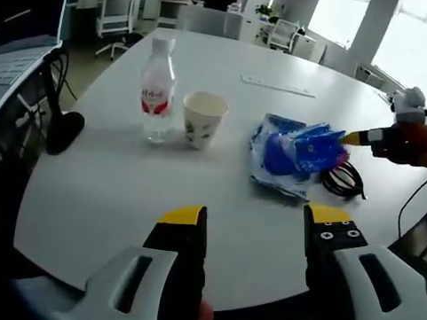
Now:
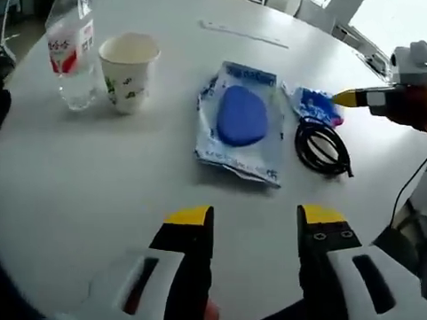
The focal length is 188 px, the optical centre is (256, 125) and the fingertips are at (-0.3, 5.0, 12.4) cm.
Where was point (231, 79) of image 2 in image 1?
[272, 127]
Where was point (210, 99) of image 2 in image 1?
[259, 142]
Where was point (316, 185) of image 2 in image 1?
[336, 205]
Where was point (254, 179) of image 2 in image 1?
[291, 195]
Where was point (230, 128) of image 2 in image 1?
[274, 162]
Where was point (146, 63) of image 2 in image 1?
[220, 116]
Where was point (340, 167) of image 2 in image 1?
[355, 190]
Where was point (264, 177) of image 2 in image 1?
[298, 195]
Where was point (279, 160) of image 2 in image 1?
[308, 184]
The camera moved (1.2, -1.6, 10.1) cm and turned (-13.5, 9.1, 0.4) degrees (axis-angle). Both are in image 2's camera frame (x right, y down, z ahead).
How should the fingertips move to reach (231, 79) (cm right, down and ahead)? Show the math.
Same point in image 1: (272, 127)
Lens distortion: too large to triangulate
Depth by eye ≈ 30.2 cm
Right of the camera ≈ -4.1 cm
Down from the camera ≈ -7.6 cm
Offset = (right, down, depth) - fingertips = (-4.1, -7.6, 30.2) - (-0.3, 5.0, 12.4) = (-3.8, -12.6, 17.8) cm
If I closed now, would that point be between the fingertips? no
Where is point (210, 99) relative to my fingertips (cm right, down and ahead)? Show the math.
Same point in image 1: (259, 142)
Lens distortion: small
Without the rotation = (259, 142) rotated by (13.5, -9.1, -0.4) degrees = (229, 97)
Disparity in x = 229 - 210 = 19 px
Pixels from centre = 229 - 256 = -27 px
Depth = (focal length · move right - pixels from centre · move ahead) / disparity = (188 · 1.2 - (-27) · 10.1) / 19 = (225.6 - (-272.7)) / 19 = 498.3 / 19 = 26.2 cm
Right of the camera = (x - centre x) · depth / focal length = (210 - 256) · 26.2 / 188 = -6.4 cm
Down from the camera = (y - centre y) · depth / focal length = (99 - 125) · 26.2 / 188 = -3.6 cm
Offset = (right, down, depth) - fingertips = (-6.4, -3.6, 26.2) - (-0.3, 5.0, 12.4) = (-6.1, -8.6, 13.8) cm
If I closed now, would that point be between the fingertips? no
